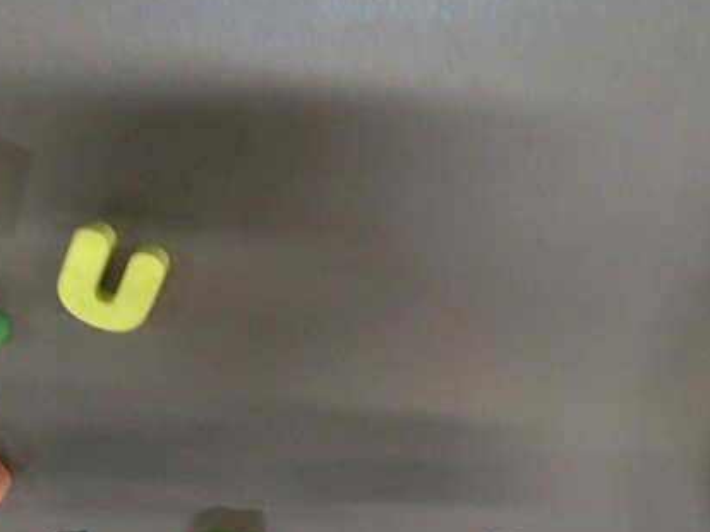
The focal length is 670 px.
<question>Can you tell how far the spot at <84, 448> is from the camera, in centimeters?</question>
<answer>18.7cm</answer>
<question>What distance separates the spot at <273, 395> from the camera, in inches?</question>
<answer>7.3in</answer>
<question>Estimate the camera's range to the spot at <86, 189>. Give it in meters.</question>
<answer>0.165m</answer>
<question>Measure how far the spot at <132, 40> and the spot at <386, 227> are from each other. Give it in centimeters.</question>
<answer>7.5cm</answer>
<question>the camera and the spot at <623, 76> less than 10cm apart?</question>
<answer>No</answer>
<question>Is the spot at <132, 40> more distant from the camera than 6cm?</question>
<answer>Yes</answer>
